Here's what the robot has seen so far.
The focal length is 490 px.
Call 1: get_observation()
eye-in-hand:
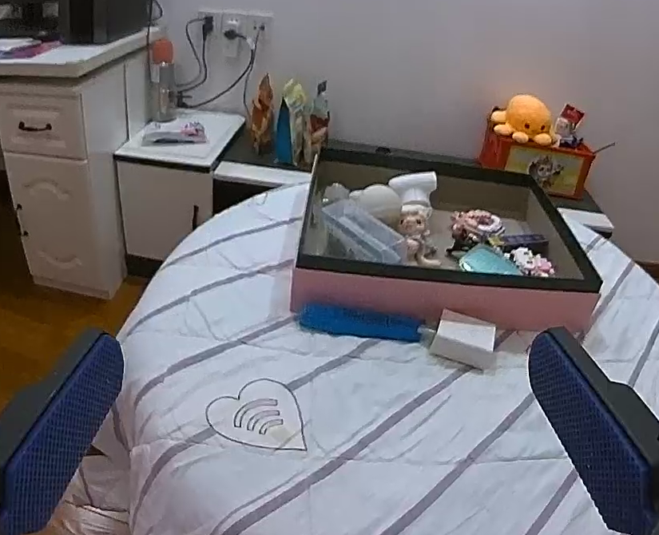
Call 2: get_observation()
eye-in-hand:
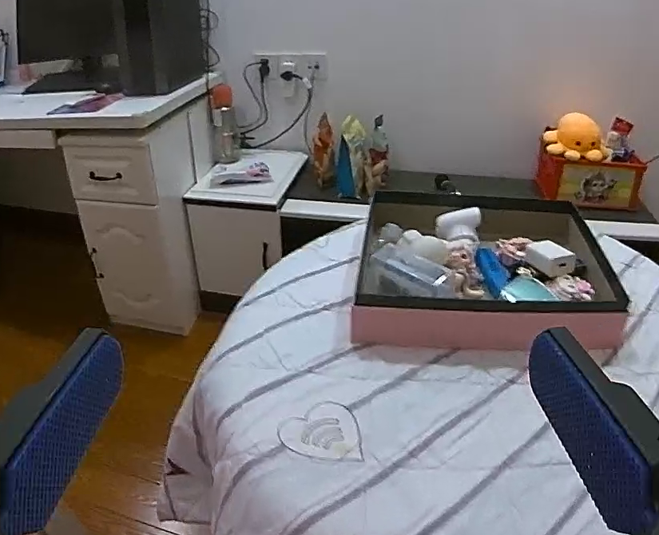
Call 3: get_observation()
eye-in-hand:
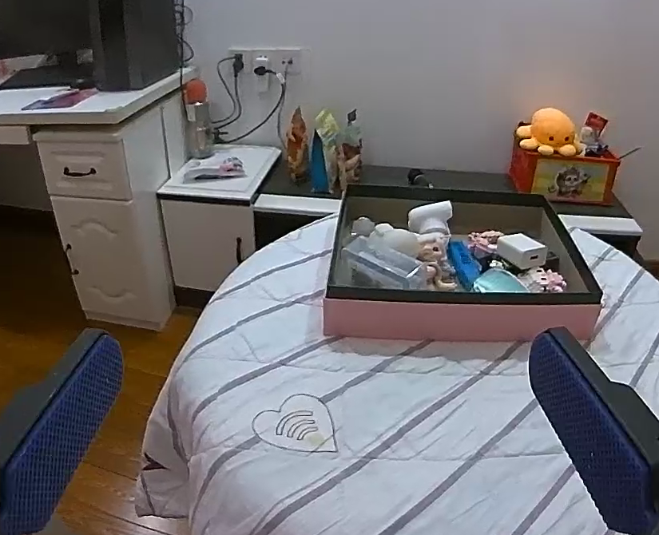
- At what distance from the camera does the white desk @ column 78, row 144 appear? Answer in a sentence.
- That's 116.5 centimetres.
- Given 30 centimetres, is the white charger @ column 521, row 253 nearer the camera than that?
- no
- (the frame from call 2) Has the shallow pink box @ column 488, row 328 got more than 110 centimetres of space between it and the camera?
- no
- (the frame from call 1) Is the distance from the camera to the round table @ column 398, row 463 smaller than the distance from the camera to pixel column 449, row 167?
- yes
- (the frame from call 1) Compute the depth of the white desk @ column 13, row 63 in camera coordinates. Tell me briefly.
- Approximately 97.7 centimetres.
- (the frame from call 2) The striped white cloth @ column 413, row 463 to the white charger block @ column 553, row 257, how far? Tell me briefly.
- Best guess: 28.0 centimetres.
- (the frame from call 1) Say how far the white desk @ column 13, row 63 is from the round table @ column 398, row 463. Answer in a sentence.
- I get 124.6 centimetres.
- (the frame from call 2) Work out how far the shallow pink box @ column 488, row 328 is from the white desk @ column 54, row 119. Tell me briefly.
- 126.6 centimetres
